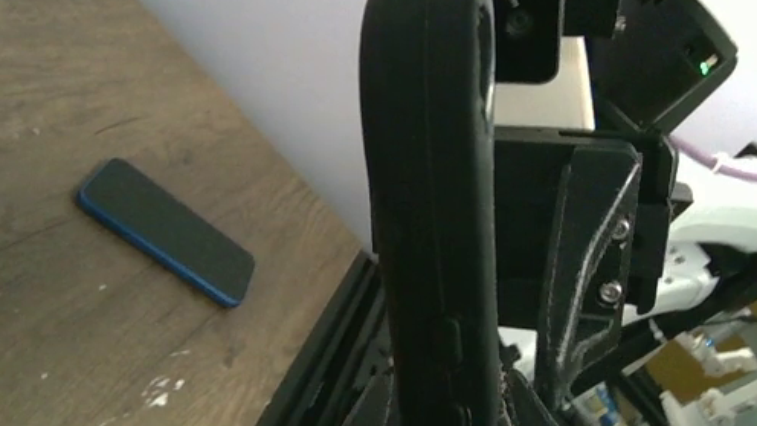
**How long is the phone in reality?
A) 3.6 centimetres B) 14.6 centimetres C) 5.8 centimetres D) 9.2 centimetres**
B) 14.6 centimetres

